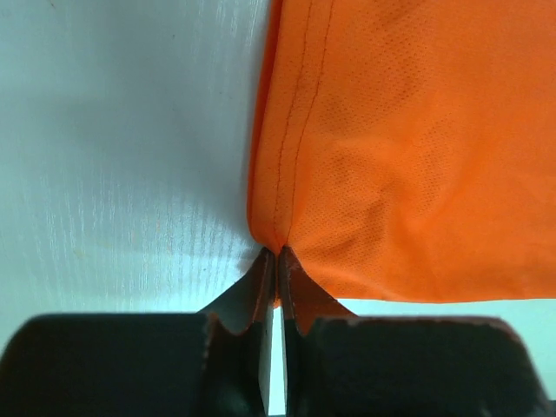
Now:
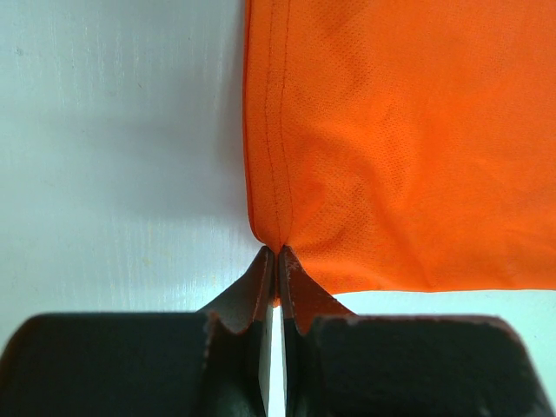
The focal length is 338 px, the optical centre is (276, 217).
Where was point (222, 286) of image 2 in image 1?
[180, 282]
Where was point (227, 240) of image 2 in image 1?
[187, 232]
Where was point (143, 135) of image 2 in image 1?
[64, 86]
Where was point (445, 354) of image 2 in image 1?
on the gripper
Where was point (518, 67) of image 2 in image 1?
out of view
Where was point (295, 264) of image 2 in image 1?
on the gripper
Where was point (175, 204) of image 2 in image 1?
[116, 186]
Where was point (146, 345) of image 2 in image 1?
on the gripper
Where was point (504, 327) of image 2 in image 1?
on the gripper
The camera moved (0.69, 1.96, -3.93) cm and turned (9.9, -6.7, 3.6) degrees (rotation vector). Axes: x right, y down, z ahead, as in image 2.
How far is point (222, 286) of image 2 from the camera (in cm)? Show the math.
Match in image 1: (180, 282)
Lens distortion: small
Without the rotation = (180, 282) rotated by (-9.9, 6.7, -3.6) degrees = (224, 348)
Parallax in y = 348 - 286 = 62 px
Pixels from centre = 348 - 217 = 131 px
Depth = (focal length * move down - pixels from centre * move ahead) / parallax = (338 * 1.96 - 131 * (-3.93)) / 62 = (662.48 - (-514.83)) / 62 = 1177.31 / 62 = 19.0 cm
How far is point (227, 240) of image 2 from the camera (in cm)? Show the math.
Match in image 1: (187, 232)
Lens distortion: small
Without the rotation = (187, 232) rotated by (-9.9, 6.7, -3.6) degrees = (230, 295)
Parallax in y = 295 - 240 = 55 px
Pixels from centre = 295 - 217 = 78 px
Depth = (focal length * move down - pixels from centre * move ahead) / parallax = (338 * 1.96 - 78 * (-3.93)) / 55 = (662.48 - (-306.54)) / 55 = 969.02 / 55 = 17.6 cm
